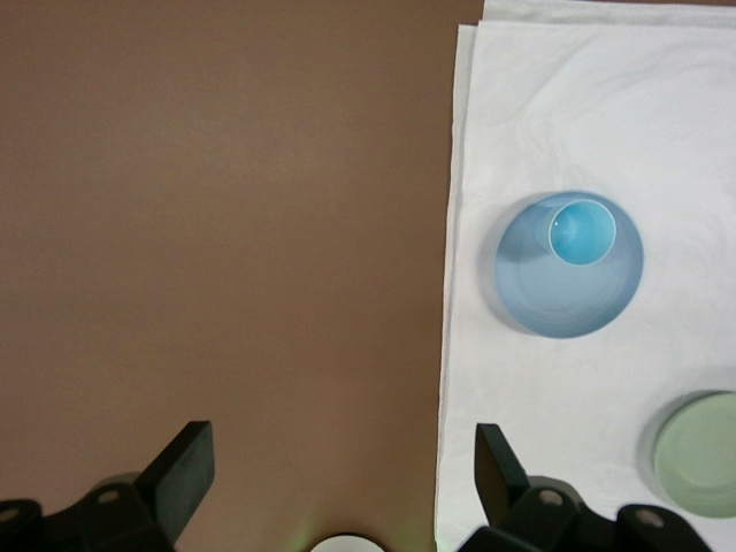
Could you estimate how far the spot at <715, 69> is from the camera in cm? Answer: 55.5 cm
Report the point-to-point distance between the spot at <648, 173> and the spot at <662, 372>. Give it in cm. Answer: 28.5 cm
Which lies at the greater depth: the spot at <667, 79> or the spot at <148, 455>? Answer: The spot at <148, 455>
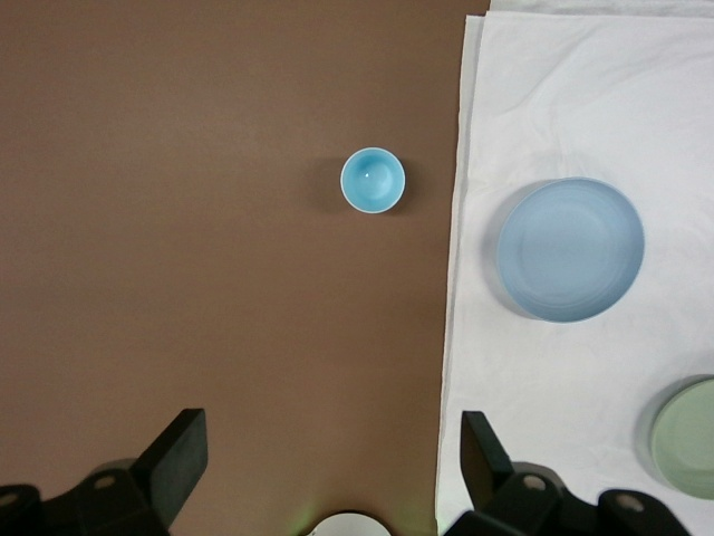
Could you estimate how far the spot at <643, 444> is from the camera in cm? Answer: 66.4 cm
Report the point-to-point distance between the spot at <232, 187> and the spot at <538, 121>. Give it in cm. Answer: 42.5 cm
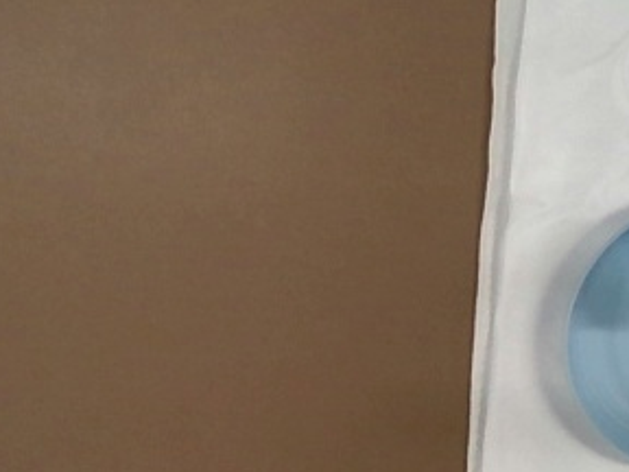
Could you estimate how far the spot at <586, 180> is from the camera in cm? Answer: 59.9 cm
Report the point-to-point distance between the spot at <260, 97> and the spot at <300, 265>. Give it in cm. Answer: 12.0 cm
